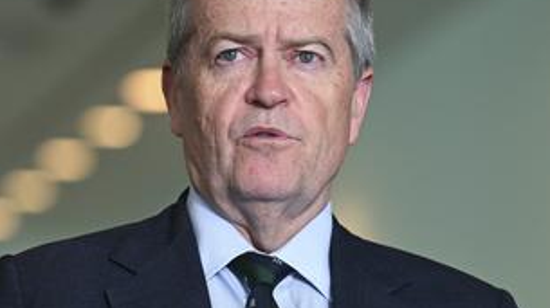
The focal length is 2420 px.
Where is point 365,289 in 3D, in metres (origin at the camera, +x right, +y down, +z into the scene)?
(0.11, 0.16, 2.89)

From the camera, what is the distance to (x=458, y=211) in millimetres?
12028

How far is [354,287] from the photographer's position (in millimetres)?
2887

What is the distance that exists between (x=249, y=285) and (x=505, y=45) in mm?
9022

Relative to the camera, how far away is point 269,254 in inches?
114

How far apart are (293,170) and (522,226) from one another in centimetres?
866

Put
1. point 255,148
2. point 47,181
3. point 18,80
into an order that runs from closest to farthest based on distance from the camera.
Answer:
point 255,148 → point 18,80 → point 47,181

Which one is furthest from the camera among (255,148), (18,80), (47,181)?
(47,181)

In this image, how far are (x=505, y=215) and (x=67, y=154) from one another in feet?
9.13

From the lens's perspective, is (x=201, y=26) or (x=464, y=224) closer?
(x=201, y=26)

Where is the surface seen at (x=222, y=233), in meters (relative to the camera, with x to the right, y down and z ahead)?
(-0.06, 0.10, 2.90)

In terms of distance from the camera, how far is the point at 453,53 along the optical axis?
12220 millimetres

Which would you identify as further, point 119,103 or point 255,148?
point 119,103

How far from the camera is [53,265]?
2834mm

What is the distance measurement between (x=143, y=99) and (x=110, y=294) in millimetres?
9427

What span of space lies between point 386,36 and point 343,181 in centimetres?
109

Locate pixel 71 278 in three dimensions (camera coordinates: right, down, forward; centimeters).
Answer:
(-24, 15, 282)

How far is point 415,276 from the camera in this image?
2957 mm

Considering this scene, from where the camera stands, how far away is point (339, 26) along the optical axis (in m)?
2.91

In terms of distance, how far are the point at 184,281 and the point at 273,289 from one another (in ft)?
0.35

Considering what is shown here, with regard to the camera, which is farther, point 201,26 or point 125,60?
point 125,60

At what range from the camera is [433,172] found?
12304 mm

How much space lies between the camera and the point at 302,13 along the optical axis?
9.38ft
